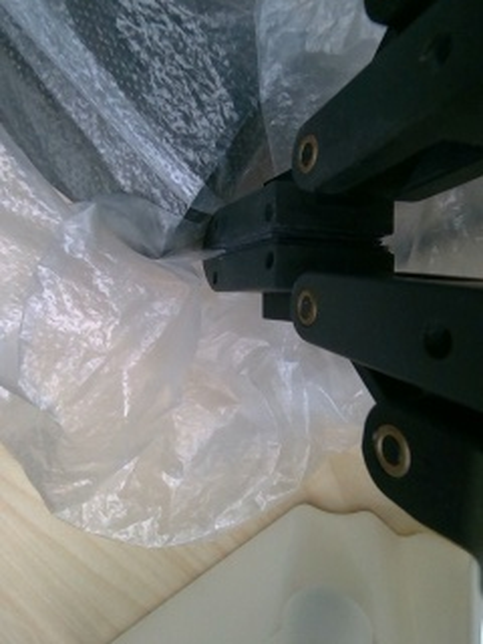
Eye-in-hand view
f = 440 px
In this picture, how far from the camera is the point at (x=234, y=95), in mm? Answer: 103
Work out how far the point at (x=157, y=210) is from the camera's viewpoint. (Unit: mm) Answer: 122
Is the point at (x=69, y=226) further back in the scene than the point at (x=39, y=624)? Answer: no
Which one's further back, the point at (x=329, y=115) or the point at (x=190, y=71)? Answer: point at (x=190, y=71)
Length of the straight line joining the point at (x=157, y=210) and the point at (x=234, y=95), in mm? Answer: 38
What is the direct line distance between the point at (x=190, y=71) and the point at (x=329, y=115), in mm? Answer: 51
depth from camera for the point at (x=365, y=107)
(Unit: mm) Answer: 60
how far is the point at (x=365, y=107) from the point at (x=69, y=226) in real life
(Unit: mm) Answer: 92
